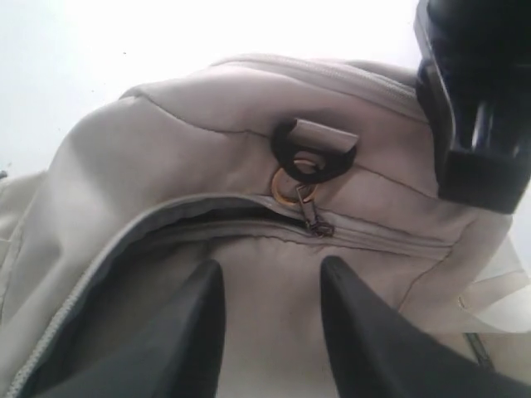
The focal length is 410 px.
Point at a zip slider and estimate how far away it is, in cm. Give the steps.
Position in the image: (319, 228)
Endpoints: (296, 191), (326, 236)
Size in pixels = √((326 − 296)² + (236 − 191)²) = 54 px
Physical size ≈ 3.2 cm
Distance = focal length × physical size ÷ size in pixels = 410 × 3.2 ÷ 54 = 24.3 cm
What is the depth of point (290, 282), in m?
0.24
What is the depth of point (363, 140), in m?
0.21
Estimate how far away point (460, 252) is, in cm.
23.7
